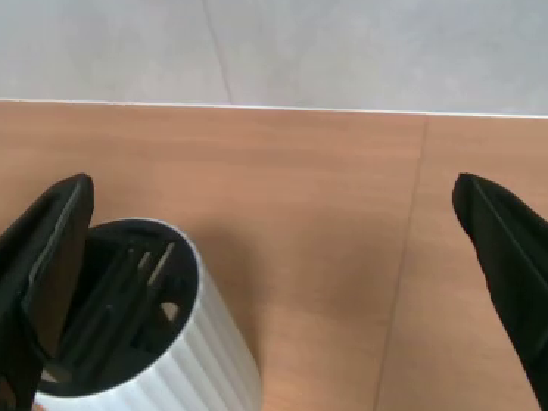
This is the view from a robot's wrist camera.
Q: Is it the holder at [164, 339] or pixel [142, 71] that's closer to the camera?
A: The holder at [164, 339] is nearer.
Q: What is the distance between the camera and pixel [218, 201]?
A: About 0.676 m.
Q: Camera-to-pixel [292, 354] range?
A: Close to 0.494 m.
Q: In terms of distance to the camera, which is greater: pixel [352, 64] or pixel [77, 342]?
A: My answer is pixel [352, 64].
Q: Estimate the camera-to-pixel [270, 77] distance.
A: Roughly 0.711 m.
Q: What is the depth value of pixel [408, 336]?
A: The depth is 0.485 m.
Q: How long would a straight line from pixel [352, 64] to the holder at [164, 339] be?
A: 0.478 m or so.
